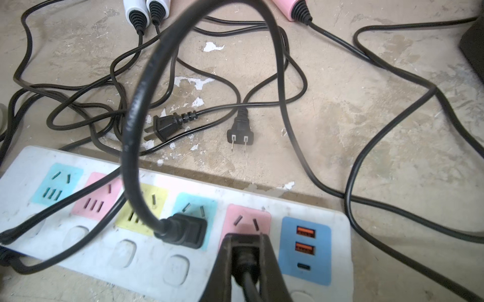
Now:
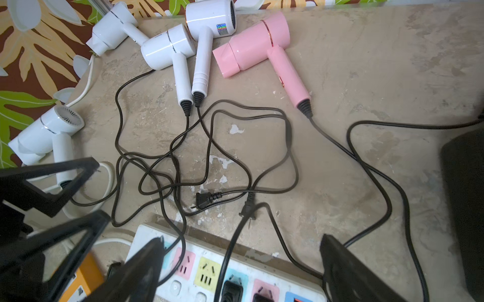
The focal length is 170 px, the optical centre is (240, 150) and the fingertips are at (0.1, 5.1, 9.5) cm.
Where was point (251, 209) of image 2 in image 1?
[245, 126]
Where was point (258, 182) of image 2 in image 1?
[250, 97]
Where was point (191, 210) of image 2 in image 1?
[146, 147]
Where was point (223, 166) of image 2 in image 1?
[196, 87]
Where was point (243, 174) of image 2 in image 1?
[227, 92]
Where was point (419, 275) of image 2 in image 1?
out of view
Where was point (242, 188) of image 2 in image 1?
[228, 104]
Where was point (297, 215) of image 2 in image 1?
[312, 130]
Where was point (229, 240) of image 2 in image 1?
[210, 175]
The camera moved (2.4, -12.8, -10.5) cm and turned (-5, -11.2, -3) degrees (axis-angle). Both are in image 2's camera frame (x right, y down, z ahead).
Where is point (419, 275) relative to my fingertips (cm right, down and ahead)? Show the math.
Same point in image 1: out of view, so can't triangulate
Estimated depth ≈ 21.0 cm
Right of the camera ≈ 22.2 cm
Down from the camera ≈ 14.4 cm
From the fingertips = (right, down, depth) - fingertips = (22.2, 14.4, 21.0) - (0.1, 5.1, 9.5) = (22.1, 9.3, 11.5) cm
Between the fingers? no
